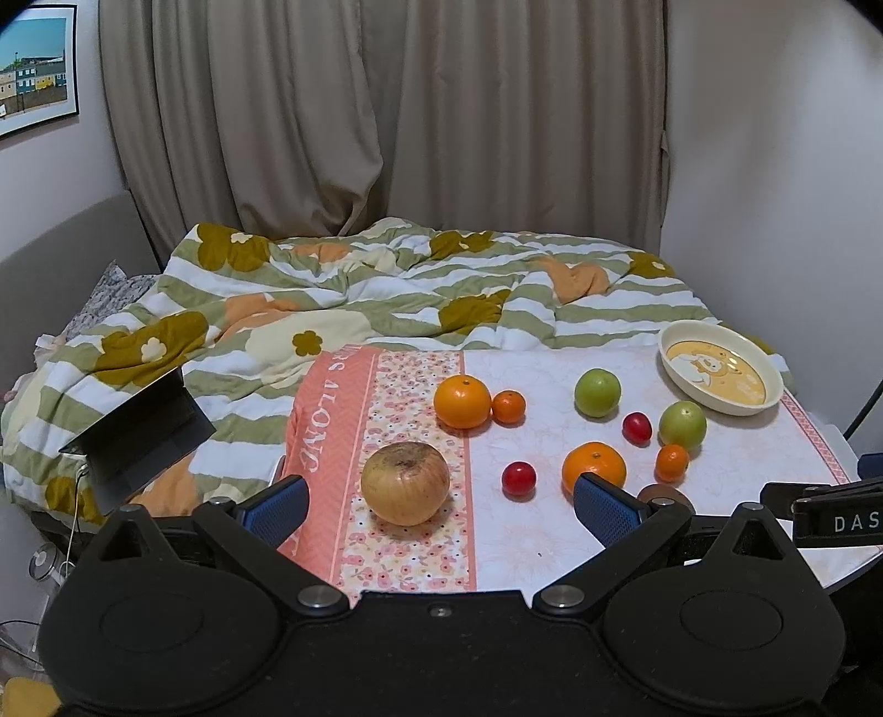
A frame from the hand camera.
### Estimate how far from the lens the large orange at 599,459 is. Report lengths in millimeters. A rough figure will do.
337 millimetres.

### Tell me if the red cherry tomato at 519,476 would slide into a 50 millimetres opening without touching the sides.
Yes.

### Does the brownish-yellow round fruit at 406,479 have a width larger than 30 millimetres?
Yes.

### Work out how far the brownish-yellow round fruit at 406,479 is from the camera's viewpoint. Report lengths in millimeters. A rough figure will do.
308 millimetres.

